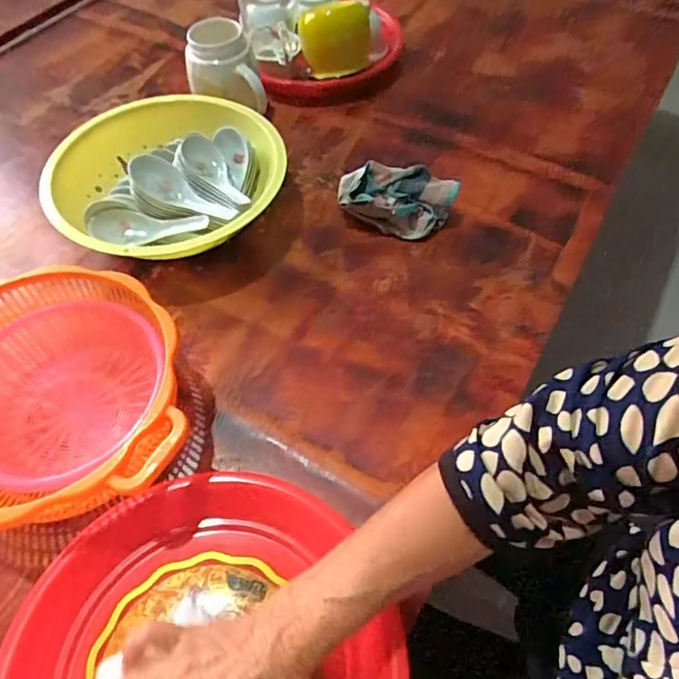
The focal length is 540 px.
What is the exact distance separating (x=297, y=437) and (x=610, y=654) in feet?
0.917

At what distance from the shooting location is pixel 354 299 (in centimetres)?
55.2

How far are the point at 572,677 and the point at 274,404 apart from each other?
0.308 m

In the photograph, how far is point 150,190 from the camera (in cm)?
56.2

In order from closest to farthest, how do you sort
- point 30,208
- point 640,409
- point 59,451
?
point 640,409
point 59,451
point 30,208

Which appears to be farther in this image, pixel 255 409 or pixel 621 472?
pixel 255 409

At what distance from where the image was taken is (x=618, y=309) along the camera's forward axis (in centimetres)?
52.9

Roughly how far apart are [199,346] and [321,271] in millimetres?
149

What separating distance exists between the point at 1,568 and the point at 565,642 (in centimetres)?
43.2

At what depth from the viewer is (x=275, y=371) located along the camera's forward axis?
0.502 m

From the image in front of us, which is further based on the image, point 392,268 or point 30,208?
point 30,208

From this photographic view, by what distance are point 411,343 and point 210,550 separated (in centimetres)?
25.0

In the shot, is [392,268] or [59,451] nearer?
[59,451]

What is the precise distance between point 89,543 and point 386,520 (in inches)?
8.55

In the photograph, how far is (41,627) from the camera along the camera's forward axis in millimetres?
352

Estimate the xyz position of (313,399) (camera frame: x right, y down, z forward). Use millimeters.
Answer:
(-23, 54, 487)

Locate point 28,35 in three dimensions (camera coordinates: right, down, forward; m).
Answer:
(-0.458, -0.448, 0.794)

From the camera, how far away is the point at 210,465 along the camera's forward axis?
0.465m

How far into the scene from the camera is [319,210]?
0.611 metres

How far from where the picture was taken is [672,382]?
0.259m

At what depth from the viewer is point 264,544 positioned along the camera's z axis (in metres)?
0.417

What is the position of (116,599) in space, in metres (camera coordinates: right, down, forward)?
(-0.163, 0.190, 0.392)

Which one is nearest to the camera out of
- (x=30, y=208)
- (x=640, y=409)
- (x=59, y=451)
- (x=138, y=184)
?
(x=640, y=409)
